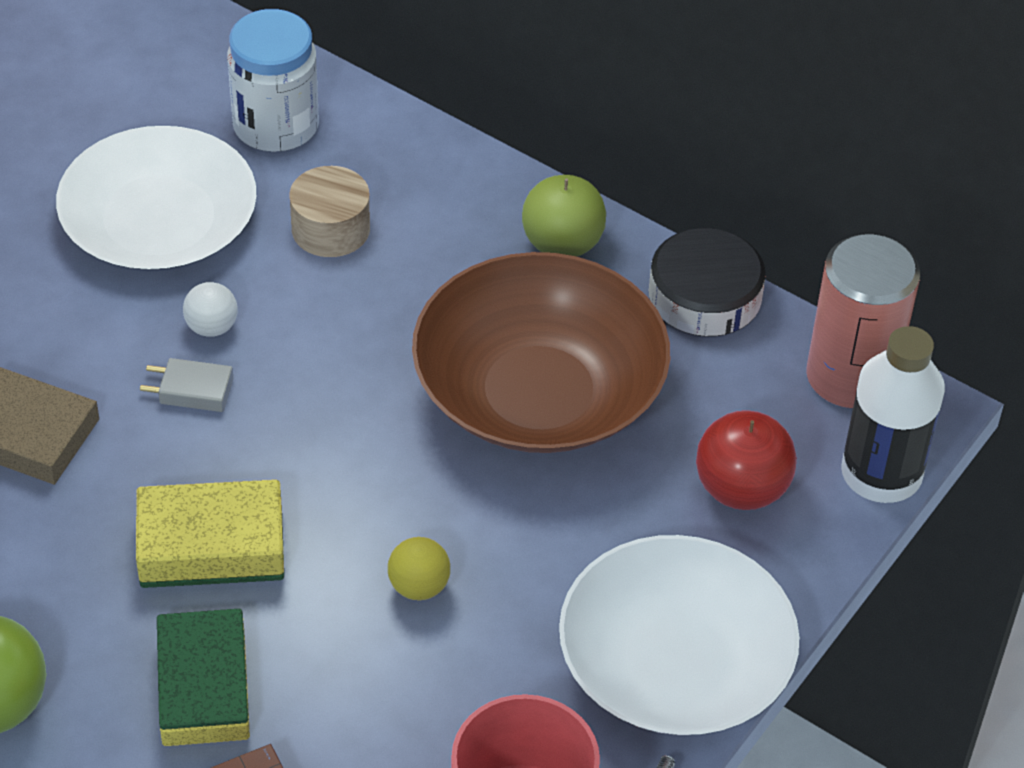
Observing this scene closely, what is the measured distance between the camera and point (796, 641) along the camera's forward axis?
1.649 meters

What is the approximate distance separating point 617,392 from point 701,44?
35.9 cm

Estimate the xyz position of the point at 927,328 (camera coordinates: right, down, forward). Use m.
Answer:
(0.344, -0.046, 2.078)

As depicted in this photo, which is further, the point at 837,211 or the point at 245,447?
the point at 837,211

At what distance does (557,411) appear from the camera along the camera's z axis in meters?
1.807

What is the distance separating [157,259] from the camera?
1885mm

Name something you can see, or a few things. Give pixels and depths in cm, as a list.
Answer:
- jar (273, 80): 191.1 cm
- bowl (541, 351): 184.3 cm

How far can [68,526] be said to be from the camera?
1734 millimetres

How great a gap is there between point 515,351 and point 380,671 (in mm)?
293

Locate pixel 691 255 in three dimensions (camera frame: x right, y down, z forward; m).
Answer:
(0.133, -0.096, 1.867)

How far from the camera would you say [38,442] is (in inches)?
69.01

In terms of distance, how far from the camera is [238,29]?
192.1 cm

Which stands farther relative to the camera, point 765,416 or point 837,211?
point 837,211

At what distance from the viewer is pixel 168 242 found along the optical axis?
6.243 feet

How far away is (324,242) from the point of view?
1.891m

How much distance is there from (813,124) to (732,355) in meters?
0.254

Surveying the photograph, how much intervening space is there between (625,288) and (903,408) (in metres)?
0.244
